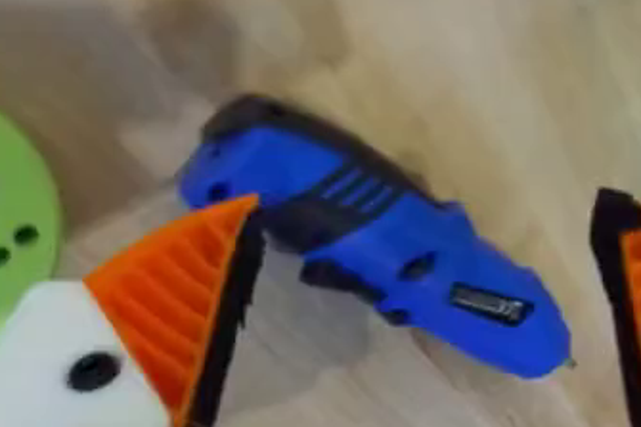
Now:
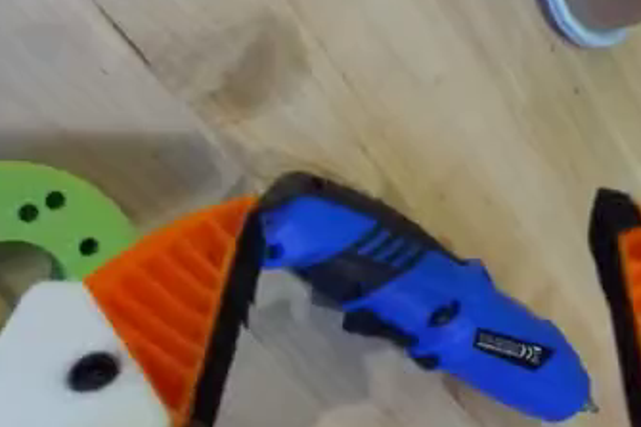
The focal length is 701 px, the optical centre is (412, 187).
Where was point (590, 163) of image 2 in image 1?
[586, 95]
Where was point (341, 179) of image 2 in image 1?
[303, 101]
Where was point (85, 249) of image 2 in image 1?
out of view
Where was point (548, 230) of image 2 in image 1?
[536, 169]
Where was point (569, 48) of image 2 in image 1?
out of view
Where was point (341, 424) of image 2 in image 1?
[297, 380]
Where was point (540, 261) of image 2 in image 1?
[525, 202]
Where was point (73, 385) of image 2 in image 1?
on the gripper
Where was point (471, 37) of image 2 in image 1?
out of view
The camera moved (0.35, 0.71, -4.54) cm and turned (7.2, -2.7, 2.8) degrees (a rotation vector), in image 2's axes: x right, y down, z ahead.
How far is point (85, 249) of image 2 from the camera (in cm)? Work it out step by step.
Same point in image 1: out of view, so can't triangulate
Estimated depth ≈ 24.1 cm
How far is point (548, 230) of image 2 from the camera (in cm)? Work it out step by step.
Same point in image 1: (536, 169)
Lens distortion: small
Without the rotation = (536, 169) rotated by (-7.2, 2.7, -2.8) degrees = (572, 251)
Disparity in x = 572 - 548 = 24 px
Pixels from centre = 572 - 412 = 160 px
Depth = (focal length · move right - pixels from centre · move ahead) / disparity = (701 · 0.35 - 160 · (-4.54)) / 24 = (245.35 - (-726.4)) / 24 = 971.75 / 24 = 40.5 cm
